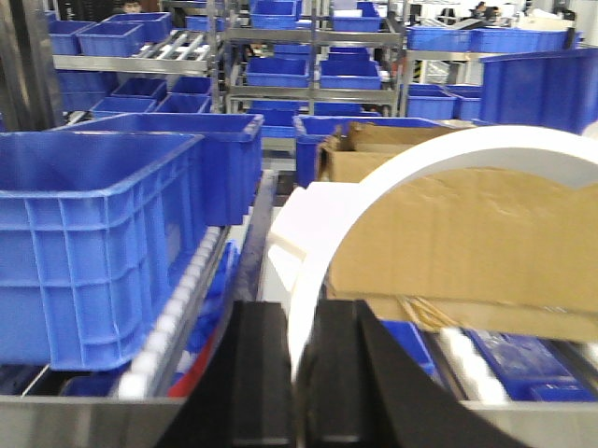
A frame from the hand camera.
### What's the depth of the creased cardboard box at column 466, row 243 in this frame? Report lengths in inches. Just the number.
18.4

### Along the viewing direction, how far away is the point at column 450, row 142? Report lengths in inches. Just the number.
4.2

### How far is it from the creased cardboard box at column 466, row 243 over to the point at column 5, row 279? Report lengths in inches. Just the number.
16.3

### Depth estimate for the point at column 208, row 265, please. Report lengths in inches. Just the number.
26.7

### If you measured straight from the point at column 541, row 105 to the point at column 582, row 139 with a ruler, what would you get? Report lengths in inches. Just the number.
34.9

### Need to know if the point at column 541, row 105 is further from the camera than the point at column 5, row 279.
Yep

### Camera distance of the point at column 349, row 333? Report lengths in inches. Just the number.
3.9

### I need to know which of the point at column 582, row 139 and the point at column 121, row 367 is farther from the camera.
point at column 121, row 367

